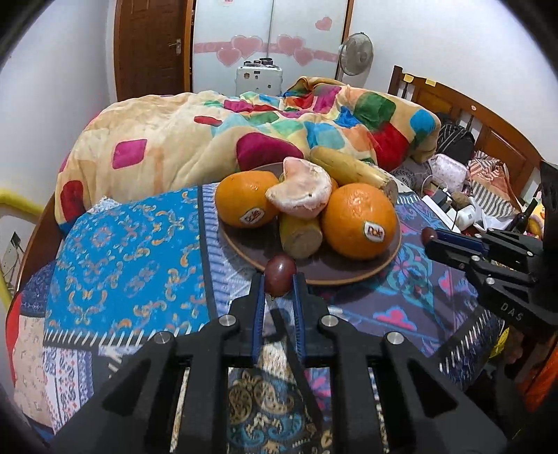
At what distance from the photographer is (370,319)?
15.1cm

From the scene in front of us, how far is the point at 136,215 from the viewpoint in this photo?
217 mm

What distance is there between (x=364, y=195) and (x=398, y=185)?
0.653 ft

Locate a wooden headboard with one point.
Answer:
(488, 122)

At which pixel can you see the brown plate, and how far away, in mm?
(349, 276), 160 mm

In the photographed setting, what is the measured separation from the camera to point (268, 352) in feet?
0.43

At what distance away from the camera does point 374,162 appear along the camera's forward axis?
555mm

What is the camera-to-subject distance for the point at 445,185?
73.3 centimetres

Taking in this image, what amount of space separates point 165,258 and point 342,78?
2158 millimetres

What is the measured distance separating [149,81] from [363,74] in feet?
7.40

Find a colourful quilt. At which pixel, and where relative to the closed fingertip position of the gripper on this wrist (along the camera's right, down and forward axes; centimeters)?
(244, 136), offset (-7.3, -21.8, 28.5)

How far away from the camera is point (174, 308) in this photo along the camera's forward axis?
0.15 meters

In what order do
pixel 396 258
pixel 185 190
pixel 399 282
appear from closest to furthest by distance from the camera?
pixel 399 282
pixel 396 258
pixel 185 190

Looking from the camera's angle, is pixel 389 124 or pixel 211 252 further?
pixel 389 124

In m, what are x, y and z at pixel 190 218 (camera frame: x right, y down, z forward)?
(-0.100, -0.008, 0.227)

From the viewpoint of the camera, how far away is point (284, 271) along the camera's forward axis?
0.12m

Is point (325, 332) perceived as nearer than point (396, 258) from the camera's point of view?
Yes

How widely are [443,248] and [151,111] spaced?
776mm

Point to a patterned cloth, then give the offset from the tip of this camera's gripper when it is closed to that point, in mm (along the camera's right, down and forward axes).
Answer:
(133, 244), offset (-155, -14, 57)

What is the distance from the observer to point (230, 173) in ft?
1.39

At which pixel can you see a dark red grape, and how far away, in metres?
(280, 274), 0.117 metres

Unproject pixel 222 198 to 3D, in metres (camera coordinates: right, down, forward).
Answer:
(-0.049, -0.022, 0.178)
